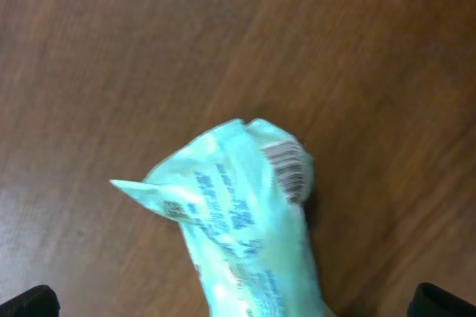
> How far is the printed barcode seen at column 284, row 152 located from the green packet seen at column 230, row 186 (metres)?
0.026 m
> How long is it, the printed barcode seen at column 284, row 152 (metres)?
0.021 m
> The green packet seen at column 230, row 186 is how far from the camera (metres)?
0.114 m
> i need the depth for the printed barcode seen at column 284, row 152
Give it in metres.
0.124 m
